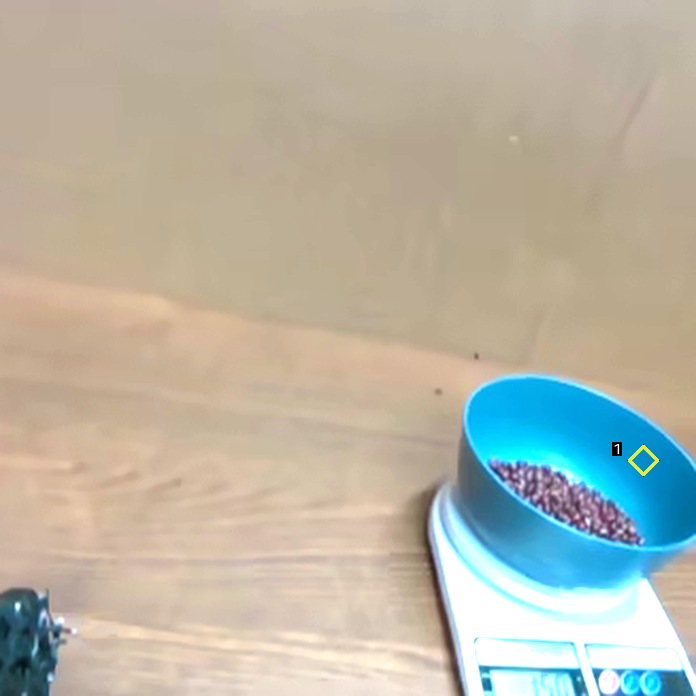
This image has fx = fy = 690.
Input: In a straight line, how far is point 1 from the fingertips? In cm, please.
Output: 44.8 centimetres
